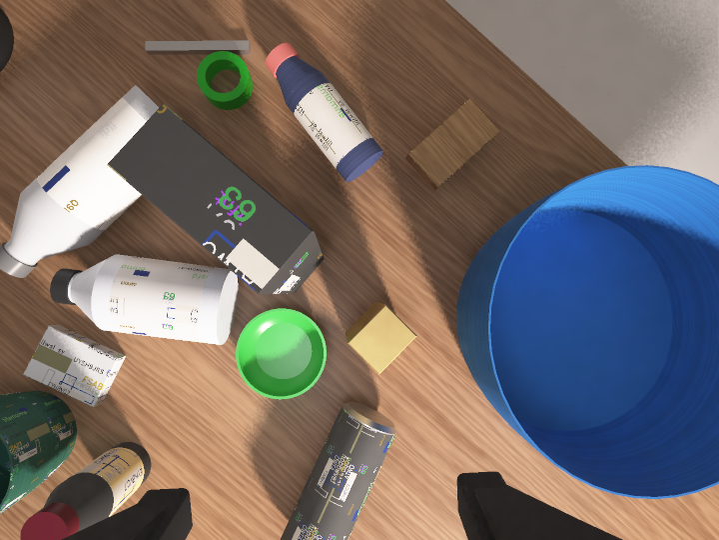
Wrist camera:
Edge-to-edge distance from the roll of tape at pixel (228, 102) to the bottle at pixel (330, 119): 1.7 centimeters
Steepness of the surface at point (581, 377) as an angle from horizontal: 0 deg
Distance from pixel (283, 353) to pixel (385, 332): 12.1 centimeters
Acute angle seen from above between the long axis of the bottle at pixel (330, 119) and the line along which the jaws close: 55 deg
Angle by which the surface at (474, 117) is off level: 0 deg
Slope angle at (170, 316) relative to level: 20 deg
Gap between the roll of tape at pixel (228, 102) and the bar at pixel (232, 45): 0.7 centimeters
